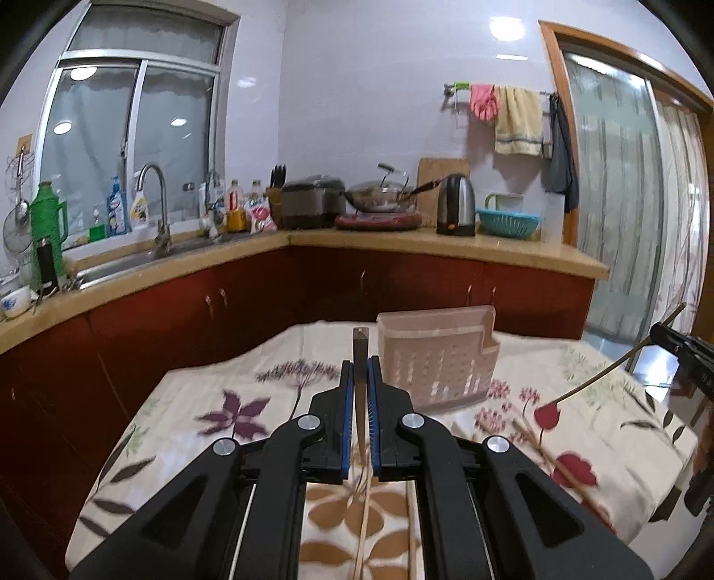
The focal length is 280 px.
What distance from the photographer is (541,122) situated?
33.36 inches

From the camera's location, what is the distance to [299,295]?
1.119 m

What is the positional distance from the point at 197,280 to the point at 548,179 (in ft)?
4.675

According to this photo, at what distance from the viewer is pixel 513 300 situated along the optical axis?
74.4cm

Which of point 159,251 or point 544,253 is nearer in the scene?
point 544,253

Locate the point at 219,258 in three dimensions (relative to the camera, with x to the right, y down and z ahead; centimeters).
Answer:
(-42.6, -12.7, 75.5)

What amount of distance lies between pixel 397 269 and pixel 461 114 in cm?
93.1

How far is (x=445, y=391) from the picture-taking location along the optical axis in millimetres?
376

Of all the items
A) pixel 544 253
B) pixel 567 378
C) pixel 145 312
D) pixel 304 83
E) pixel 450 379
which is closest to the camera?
pixel 450 379

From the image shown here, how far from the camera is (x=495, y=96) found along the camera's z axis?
2.884 feet

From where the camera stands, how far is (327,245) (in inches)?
38.43

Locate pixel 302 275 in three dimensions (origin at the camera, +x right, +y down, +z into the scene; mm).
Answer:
(-226, -97, 1082)

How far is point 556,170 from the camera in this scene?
872 mm

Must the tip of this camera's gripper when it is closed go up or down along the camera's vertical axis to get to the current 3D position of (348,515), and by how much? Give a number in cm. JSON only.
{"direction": "down", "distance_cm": 20.1}

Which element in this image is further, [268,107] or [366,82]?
[268,107]

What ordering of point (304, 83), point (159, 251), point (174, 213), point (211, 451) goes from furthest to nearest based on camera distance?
point (304, 83) > point (174, 213) > point (159, 251) > point (211, 451)

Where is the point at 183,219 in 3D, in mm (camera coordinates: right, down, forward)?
(-935, -429, 1197)

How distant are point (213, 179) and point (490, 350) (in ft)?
4.410

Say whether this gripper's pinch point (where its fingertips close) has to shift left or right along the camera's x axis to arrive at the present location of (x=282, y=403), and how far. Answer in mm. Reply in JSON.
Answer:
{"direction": "left", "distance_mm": 124}

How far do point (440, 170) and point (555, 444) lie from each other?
1253 mm

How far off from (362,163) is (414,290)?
902 millimetres

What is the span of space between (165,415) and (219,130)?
153.5 cm

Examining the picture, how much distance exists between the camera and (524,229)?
2.991ft

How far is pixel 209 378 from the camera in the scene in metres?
0.463

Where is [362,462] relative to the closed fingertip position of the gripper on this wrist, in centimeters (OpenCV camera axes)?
(0.4, 16.7, 16.7)

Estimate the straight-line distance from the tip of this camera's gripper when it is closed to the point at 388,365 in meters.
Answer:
0.234

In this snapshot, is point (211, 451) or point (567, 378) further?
point (567, 378)
